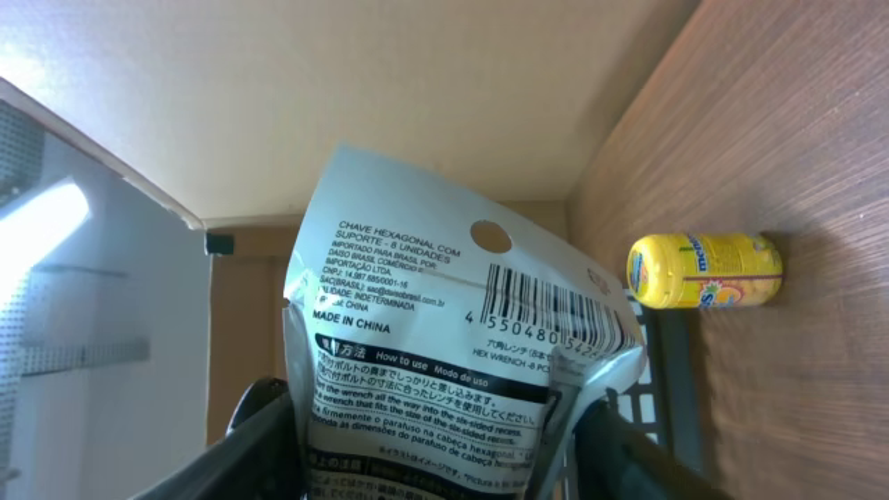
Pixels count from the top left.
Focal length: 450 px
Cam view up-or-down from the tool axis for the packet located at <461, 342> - up
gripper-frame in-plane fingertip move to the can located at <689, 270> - 17.6 cm to the right, 7.5 cm down
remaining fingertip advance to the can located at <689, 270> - 21.3 cm
